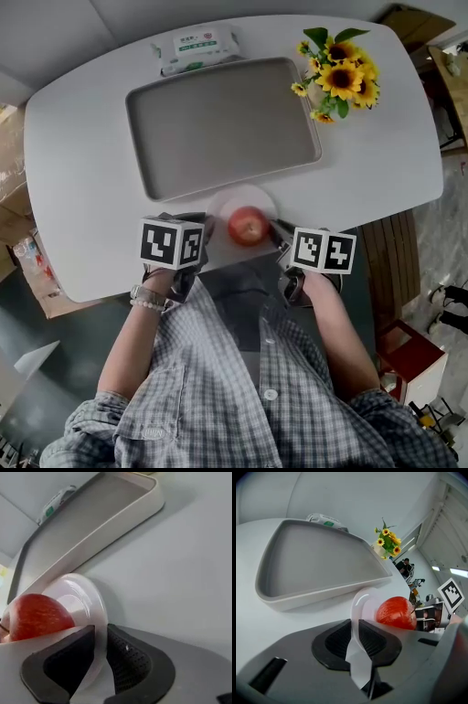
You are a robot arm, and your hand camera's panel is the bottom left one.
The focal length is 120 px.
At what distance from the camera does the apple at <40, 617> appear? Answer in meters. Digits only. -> 0.105
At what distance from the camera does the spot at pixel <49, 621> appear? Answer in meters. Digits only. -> 0.108
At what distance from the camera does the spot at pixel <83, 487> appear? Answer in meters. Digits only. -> 0.256
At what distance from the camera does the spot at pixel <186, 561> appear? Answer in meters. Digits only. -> 0.105
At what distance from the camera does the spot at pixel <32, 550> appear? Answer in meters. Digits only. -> 0.293
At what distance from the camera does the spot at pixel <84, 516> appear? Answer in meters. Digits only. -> 0.206
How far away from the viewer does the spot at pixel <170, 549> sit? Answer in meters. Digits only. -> 0.117
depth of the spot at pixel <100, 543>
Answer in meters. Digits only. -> 0.147
